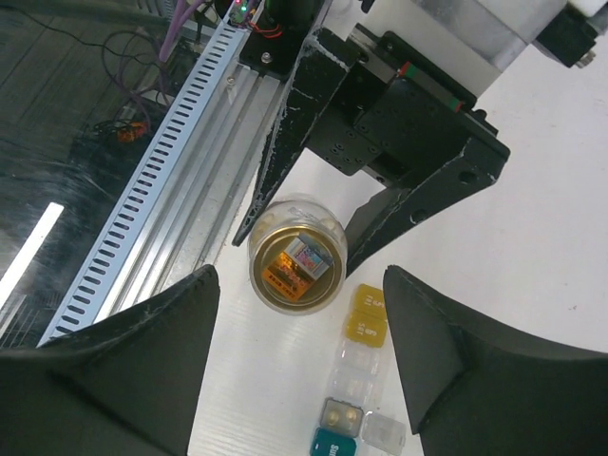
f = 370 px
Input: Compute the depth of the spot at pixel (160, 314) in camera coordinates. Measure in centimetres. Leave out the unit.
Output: 9.4
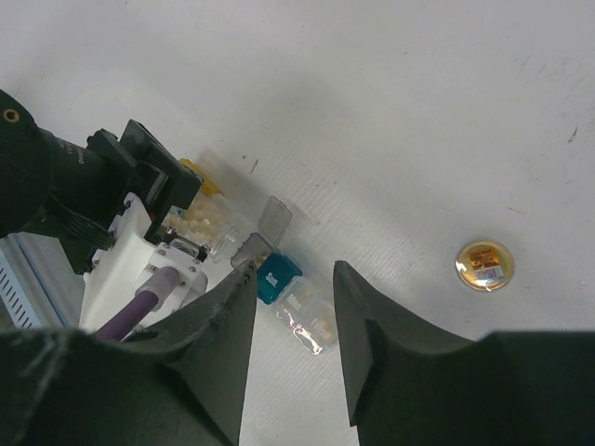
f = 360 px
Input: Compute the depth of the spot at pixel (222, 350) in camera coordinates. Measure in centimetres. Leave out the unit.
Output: 8.2
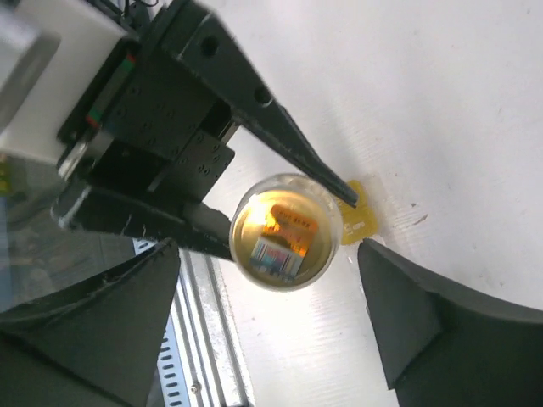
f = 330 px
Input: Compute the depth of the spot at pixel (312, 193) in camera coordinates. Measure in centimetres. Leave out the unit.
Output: 11.8
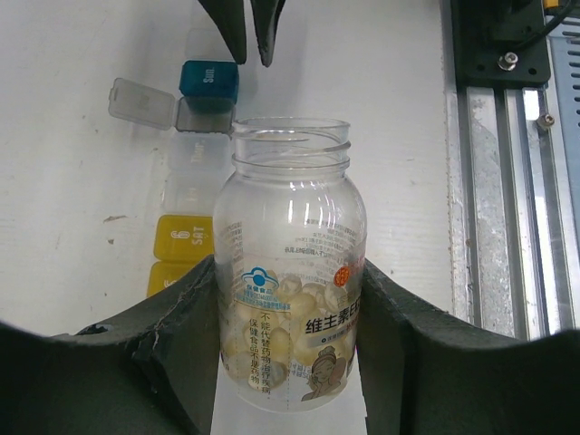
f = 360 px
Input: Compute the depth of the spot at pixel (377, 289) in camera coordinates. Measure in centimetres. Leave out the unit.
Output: 10.3
